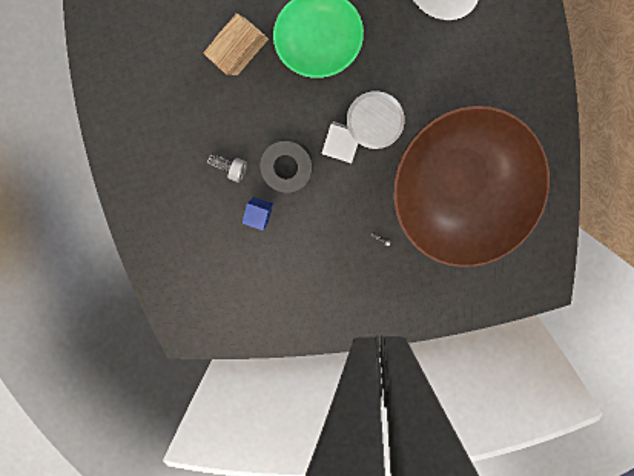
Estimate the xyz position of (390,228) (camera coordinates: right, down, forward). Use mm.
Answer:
(102, -13, 479)

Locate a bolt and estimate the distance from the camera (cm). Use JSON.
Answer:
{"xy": [231, 166], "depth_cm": 43.9}

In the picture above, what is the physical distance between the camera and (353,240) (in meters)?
0.492

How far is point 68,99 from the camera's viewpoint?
4.577 ft

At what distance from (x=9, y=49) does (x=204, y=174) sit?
211.8 cm

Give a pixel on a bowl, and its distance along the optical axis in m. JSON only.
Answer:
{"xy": [472, 186], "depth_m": 0.437}

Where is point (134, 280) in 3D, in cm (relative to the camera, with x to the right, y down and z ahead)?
(-32.8, 8.4, 57.5)

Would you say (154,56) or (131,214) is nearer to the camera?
(154,56)

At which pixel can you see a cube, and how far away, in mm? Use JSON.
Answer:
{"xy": [340, 143], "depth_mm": 403}

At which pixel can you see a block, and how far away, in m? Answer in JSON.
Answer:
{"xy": [235, 45], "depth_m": 0.361}

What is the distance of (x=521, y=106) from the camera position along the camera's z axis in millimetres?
388

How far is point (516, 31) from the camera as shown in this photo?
0.348 metres

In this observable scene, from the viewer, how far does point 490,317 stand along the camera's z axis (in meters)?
0.523

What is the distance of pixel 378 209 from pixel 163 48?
1.249 feet

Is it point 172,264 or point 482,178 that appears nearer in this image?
point 482,178

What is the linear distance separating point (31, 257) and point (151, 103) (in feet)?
7.354

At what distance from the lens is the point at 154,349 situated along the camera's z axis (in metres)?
1.961

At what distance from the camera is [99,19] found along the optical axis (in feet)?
1.307

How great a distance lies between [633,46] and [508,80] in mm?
329

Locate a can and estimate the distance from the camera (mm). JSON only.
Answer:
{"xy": [375, 120], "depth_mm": 297}

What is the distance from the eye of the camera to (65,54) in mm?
1302
